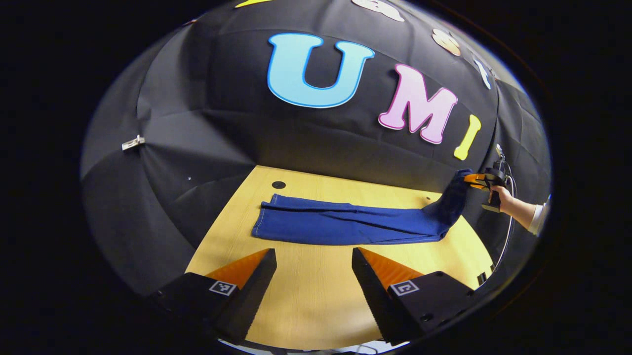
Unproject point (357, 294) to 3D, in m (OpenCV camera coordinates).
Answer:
(0.088, 0.271, 0.240)

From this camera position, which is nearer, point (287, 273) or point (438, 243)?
point (287, 273)

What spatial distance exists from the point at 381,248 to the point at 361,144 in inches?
15.64

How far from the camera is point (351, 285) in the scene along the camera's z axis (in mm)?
260

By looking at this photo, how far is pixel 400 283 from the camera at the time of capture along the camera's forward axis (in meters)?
0.068

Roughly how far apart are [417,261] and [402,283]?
0.392m

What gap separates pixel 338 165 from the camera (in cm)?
61.0

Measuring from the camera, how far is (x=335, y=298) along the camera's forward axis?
230 mm

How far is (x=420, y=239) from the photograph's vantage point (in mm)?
390

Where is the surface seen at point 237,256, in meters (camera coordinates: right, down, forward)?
(-0.170, 0.190, 0.278)

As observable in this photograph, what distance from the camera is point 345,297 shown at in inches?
9.17

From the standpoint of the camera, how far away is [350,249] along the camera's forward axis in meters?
0.349

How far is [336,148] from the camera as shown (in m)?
0.558

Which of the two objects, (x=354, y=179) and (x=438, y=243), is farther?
(x=354, y=179)

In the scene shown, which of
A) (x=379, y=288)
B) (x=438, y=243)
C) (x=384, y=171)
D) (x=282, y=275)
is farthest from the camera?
(x=384, y=171)

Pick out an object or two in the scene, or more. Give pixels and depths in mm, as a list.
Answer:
- wooden table (316,295): 233 mm

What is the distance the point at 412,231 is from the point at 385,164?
0.317 meters

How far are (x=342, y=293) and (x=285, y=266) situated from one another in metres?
0.138
